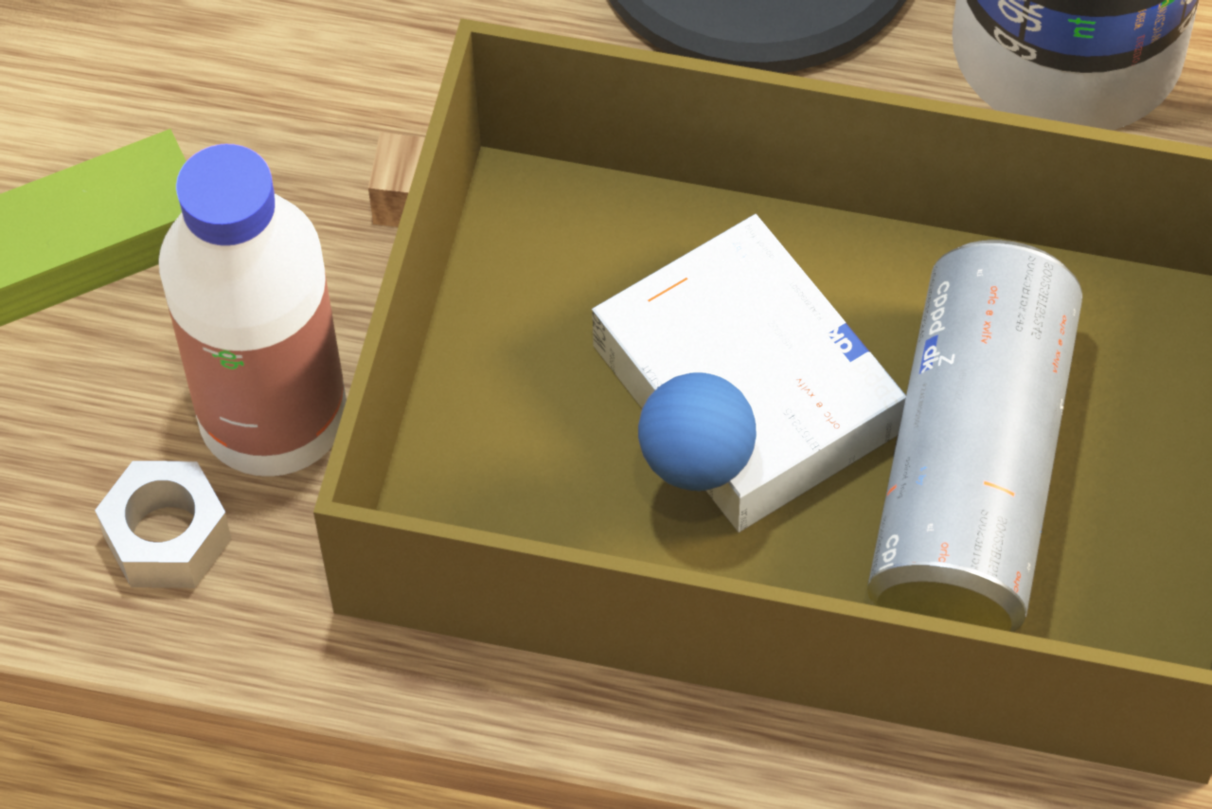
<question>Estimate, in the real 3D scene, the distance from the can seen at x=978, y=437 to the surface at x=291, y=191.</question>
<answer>28.2 cm</answer>
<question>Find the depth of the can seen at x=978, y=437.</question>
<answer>108.9 cm</answer>
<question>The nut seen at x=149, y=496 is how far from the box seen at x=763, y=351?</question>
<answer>21.8 cm</answer>
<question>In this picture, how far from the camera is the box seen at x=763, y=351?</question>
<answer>113.8 cm</answer>
